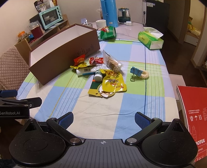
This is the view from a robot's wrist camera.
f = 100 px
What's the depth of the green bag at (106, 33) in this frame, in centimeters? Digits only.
50.6

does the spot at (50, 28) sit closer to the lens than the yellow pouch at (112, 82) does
Nope.

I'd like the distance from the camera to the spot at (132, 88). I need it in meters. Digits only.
0.322

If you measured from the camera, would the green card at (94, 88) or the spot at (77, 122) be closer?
spot at (77, 122)

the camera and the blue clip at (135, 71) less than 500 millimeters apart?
Yep.

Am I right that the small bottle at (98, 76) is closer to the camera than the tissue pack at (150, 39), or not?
Yep.

